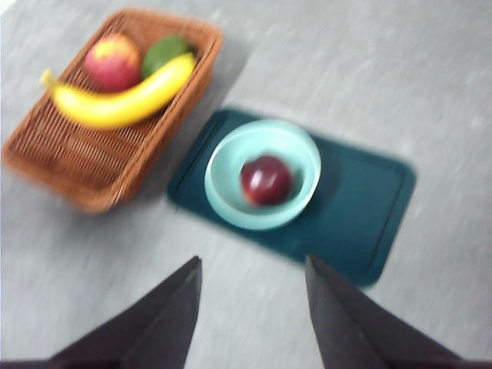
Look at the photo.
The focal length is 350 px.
find the forward offset of the tray at pixel 361,222 from the fingertips along the gripper's pointing direction
Answer in cm. Digits only.
23.4
Is the robot's tool lined up with the teal bowl at pixel 224,178, allowing 4 centimeters of error? Reply YES or NO.
NO
The wicker basket at pixel 68,157 within 88 centimeters of the fingers' ends? Reply YES or NO.
YES
Checking alignment with the tray at pixel 361,222: does the arm go left or right?
right
